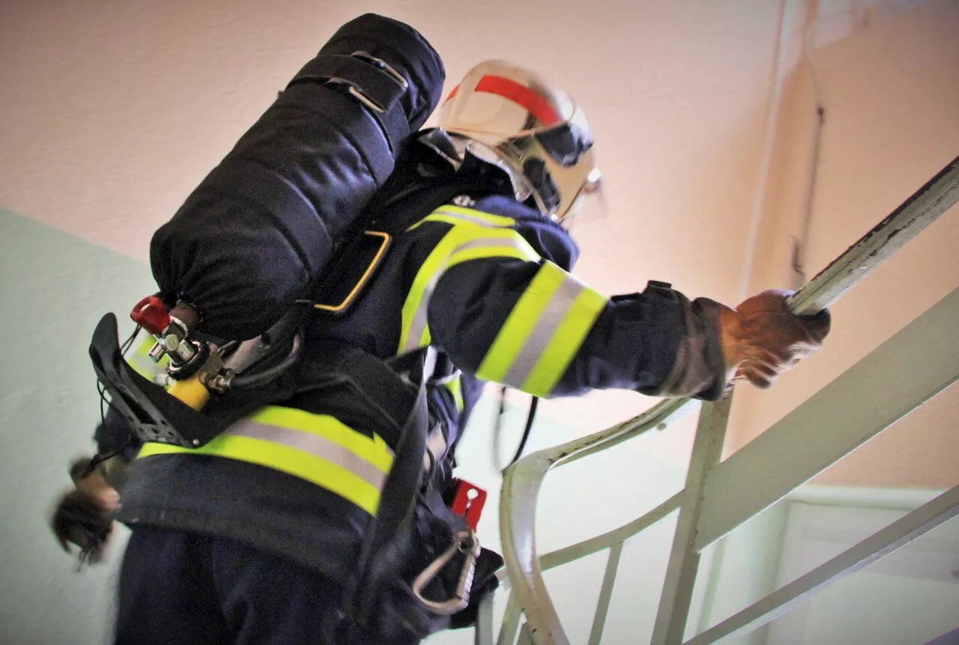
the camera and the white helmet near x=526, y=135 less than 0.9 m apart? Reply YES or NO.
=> NO.
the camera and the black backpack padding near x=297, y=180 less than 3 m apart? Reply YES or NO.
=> YES.
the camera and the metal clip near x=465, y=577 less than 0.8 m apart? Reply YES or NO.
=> NO.
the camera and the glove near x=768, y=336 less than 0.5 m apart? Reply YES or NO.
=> NO.
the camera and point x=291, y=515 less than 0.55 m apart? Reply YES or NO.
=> NO.
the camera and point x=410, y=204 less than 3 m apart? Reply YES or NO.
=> YES.
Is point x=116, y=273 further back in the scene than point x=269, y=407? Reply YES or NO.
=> YES.
